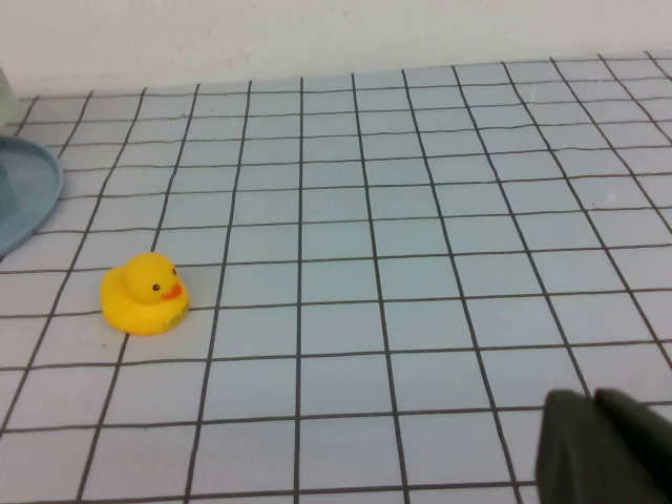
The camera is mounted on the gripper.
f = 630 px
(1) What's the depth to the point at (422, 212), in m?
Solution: 0.408
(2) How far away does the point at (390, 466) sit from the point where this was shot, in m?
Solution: 0.276
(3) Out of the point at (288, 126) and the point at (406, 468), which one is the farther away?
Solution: point at (288, 126)
